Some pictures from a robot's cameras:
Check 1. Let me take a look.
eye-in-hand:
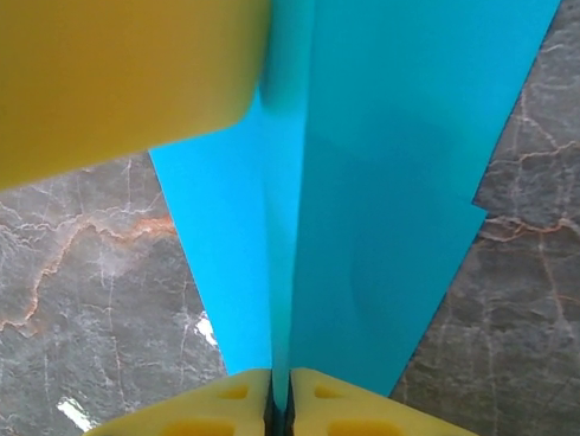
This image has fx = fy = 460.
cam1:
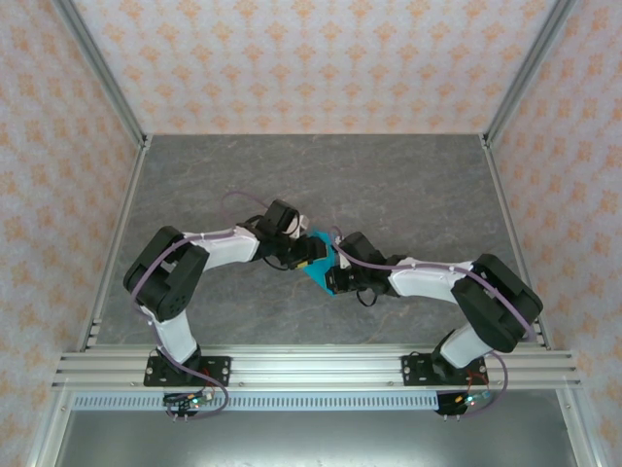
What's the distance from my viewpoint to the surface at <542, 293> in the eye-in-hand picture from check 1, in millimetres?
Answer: 85mm
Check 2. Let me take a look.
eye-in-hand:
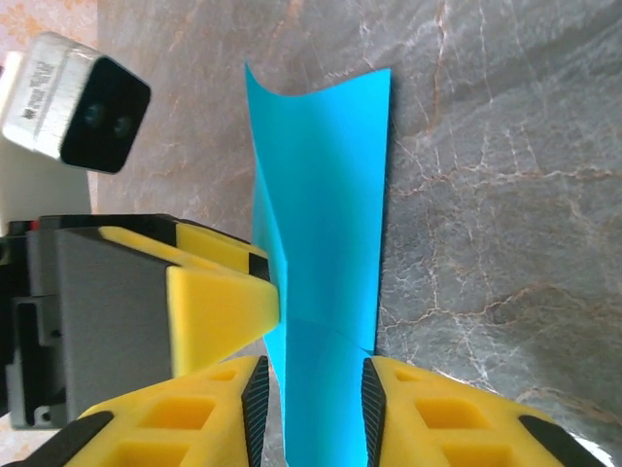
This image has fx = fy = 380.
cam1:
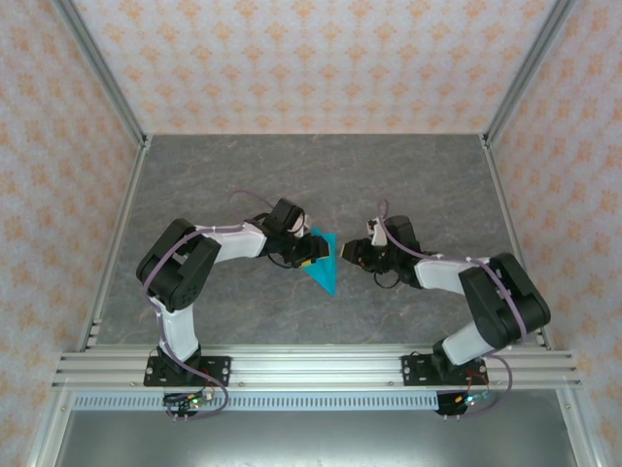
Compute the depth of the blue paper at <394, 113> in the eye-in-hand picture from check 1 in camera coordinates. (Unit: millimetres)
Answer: 92mm
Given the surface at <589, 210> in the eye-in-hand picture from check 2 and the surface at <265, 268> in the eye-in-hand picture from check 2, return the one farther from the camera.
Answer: the surface at <265, 268> in the eye-in-hand picture from check 2
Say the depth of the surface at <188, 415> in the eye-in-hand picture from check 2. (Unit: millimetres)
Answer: 72mm
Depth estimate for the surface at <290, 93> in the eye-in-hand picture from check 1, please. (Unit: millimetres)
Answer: 103mm
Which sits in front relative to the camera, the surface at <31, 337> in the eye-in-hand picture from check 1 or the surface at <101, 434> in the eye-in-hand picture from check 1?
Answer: the surface at <101, 434> in the eye-in-hand picture from check 1
